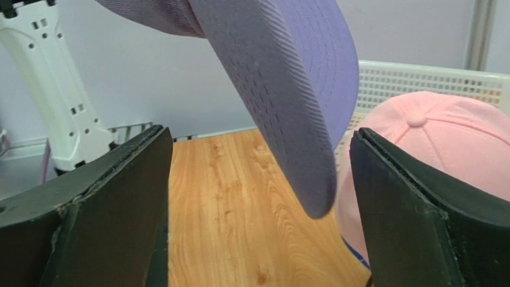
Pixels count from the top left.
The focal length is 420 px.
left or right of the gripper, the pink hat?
Right.
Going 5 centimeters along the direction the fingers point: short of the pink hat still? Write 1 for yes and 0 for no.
1
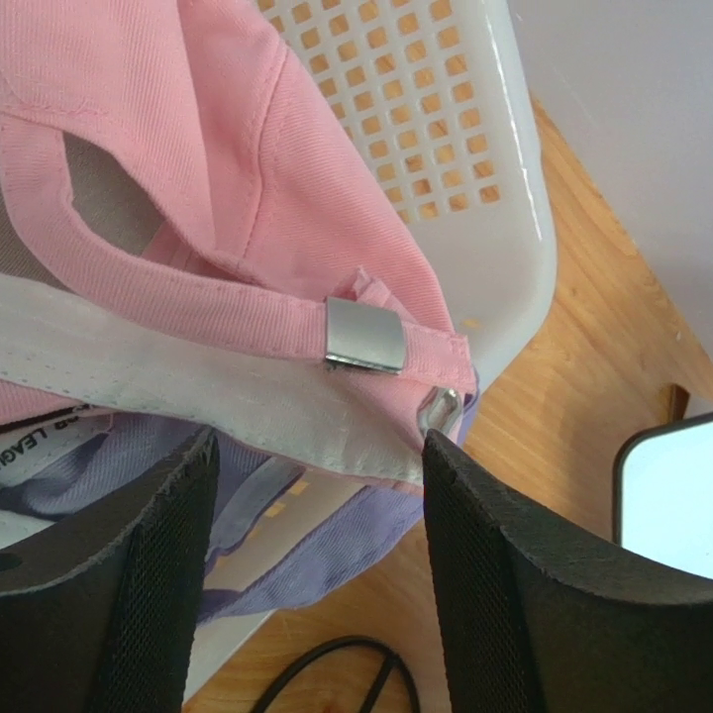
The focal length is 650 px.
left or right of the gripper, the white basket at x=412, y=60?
Right.
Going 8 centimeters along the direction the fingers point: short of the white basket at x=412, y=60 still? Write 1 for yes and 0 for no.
1
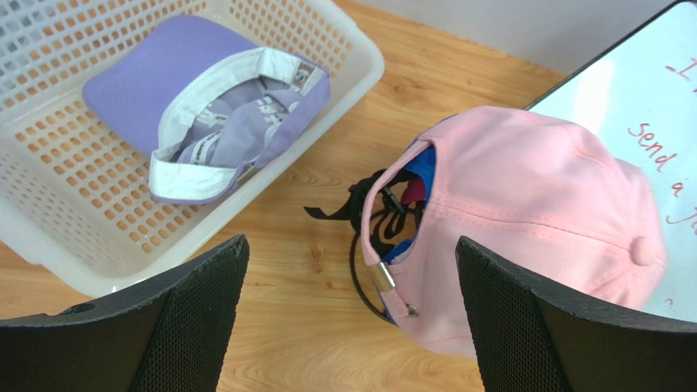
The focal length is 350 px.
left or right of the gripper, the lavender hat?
Left.
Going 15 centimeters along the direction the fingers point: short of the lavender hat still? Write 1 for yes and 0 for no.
1
